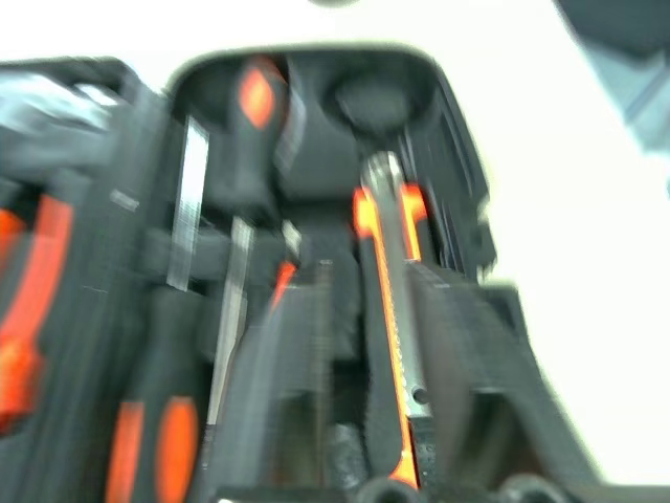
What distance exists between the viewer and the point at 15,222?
0.568 feet

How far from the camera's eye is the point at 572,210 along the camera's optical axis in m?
0.191

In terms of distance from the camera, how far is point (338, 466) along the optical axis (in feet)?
0.414

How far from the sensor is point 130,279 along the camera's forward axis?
15.3 cm

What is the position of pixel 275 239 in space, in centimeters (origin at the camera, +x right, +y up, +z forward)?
(-2.4, 0.5, 16.3)

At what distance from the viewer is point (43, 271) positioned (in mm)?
157

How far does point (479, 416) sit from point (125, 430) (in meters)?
0.115

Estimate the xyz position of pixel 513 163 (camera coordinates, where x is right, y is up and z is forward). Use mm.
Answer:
(89, 45, 207)

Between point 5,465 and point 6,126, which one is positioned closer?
point 5,465

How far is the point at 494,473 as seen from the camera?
0.066 meters

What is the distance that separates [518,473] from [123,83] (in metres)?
0.240

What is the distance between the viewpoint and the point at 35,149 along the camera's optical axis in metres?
0.190

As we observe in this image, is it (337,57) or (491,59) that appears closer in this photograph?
(337,57)

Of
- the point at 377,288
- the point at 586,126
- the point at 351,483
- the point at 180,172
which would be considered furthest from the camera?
the point at 586,126

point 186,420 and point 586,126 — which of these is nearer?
point 186,420

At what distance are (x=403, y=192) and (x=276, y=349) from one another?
118 mm

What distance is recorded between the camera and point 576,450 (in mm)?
55

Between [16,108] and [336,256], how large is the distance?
0.603 feet

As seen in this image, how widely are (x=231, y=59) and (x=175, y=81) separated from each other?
3.2 centimetres

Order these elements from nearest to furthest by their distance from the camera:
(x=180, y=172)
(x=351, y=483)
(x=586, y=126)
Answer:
(x=351, y=483) → (x=180, y=172) → (x=586, y=126)

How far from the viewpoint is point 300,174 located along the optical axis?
0.590 ft

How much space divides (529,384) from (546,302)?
120mm

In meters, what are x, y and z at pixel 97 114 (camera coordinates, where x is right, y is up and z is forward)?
(-0.119, 0.069, 0.204)
